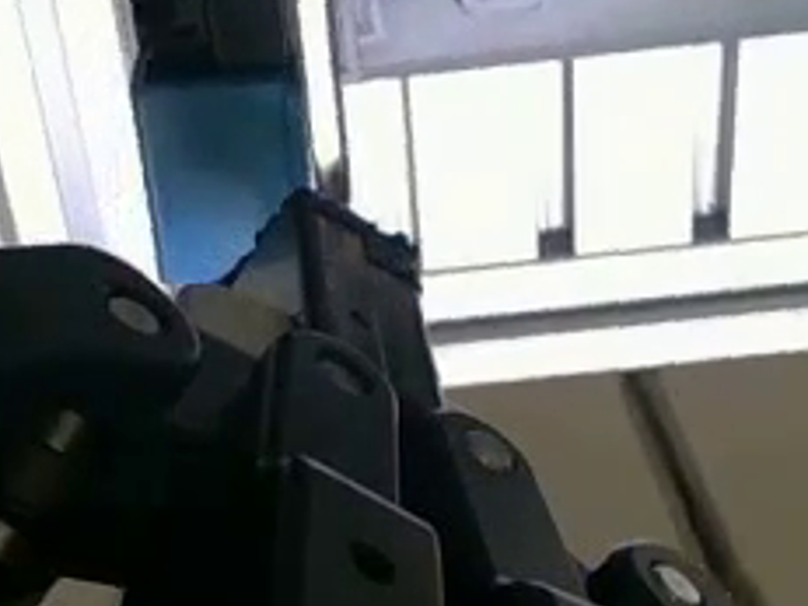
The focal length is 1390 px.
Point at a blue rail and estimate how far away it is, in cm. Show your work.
Location: (222, 187)
Edges: (148, 183), (305, 169)
Apparent size = sqrt((305 - 148)**2 + (183 - 169)**2) = 158 px
True size ~ 1.9 cm
Depth = focal length * true size / apparent size = 1390 * 1.9 / 158 = 16.7 cm
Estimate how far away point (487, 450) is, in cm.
12.9
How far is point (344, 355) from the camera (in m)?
0.130
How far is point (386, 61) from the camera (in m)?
0.323
